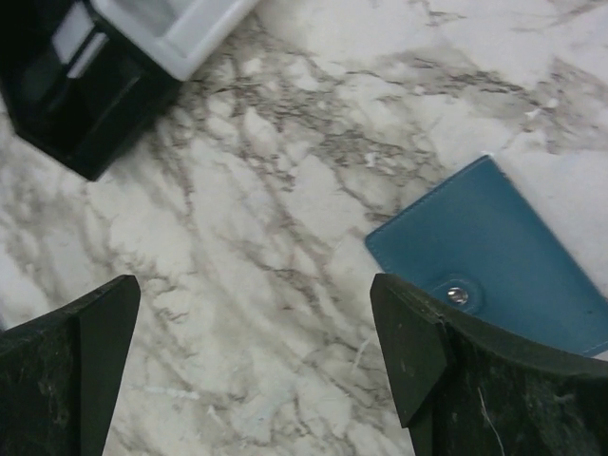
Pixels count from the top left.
[request] Which way — right or left — should the gripper move to line up with the card holder at <468, 244>?
[1] left
[2] right
[reply] 2
[request] Tell me: right or left, which direction moves the gripper toward the silver snap at <457, 294>?
[1] right
[2] left
[reply] 1
